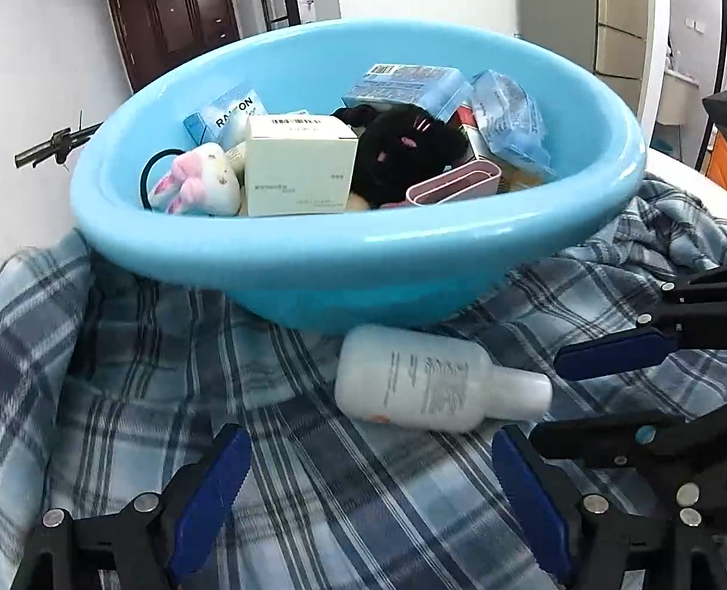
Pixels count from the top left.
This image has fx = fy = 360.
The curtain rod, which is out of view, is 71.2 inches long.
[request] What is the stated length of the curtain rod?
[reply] 71.2 inches
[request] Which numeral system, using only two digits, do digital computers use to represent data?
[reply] The binary system
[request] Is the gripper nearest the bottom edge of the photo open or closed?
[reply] The gripper is open, with its two jaws spread wide apart.
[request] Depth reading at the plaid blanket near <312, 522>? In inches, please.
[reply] 4.8 in
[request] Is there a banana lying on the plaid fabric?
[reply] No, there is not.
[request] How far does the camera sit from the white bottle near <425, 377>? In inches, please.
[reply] 5.3 in
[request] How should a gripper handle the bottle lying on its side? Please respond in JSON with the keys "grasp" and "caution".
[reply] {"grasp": "Close the jaws gently around the middle of the body", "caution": "Avoid squeezing hard, as the bottle may deform or leak"}
